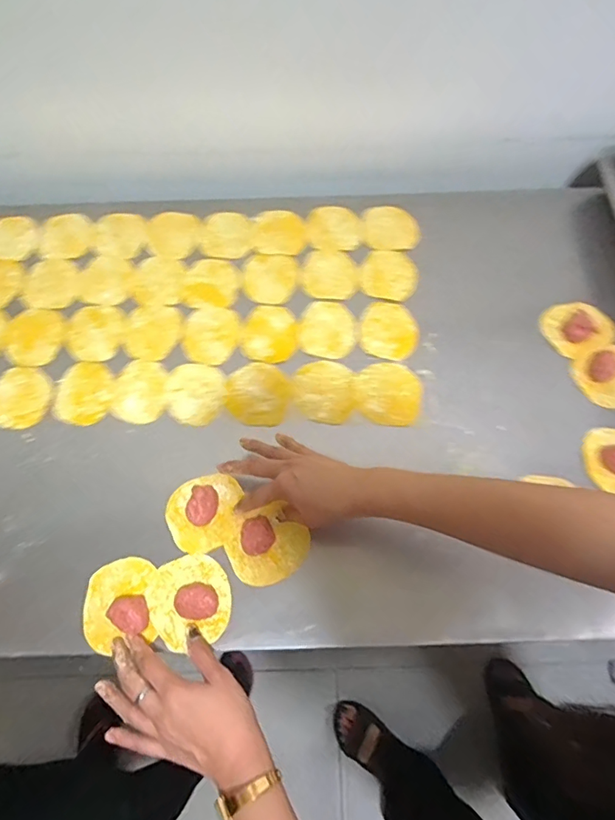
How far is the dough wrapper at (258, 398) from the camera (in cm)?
58.4
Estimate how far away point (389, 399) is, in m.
0.579
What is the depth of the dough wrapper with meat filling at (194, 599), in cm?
47.3
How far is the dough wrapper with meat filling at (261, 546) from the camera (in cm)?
49.5
